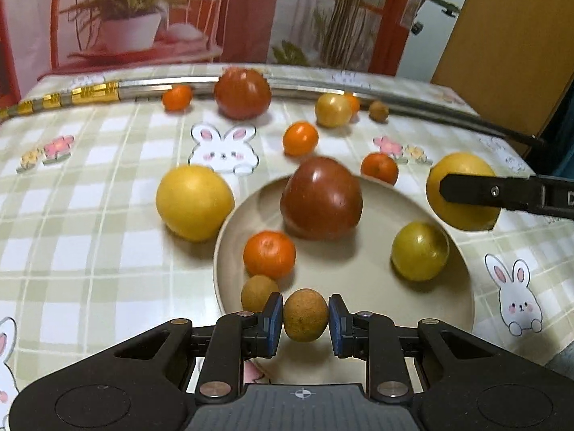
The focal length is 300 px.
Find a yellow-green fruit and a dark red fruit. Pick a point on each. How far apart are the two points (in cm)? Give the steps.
Yellow-green fruit: at (419, 251), depth ≈ 20.5 cm
Dark red fruit: at (321, 197), depth ≈ 19.7 cm
Difference in the image plane ≈ 8.1 cm
Depth difference = 20.5 - 19.7 = 0.8 cm
Straight-line distance = sqrt(difference in the image plane^2 + depth difference^2) = sqrt(8.1^2 + 0.8^2) = 8.1 cm
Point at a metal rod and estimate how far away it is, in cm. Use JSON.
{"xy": [293, 86], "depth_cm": 36.9}
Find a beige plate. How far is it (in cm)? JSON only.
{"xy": [456, 302], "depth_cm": 21.0}
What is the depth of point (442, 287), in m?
0.226
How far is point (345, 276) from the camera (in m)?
0.221
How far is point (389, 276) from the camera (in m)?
0.228
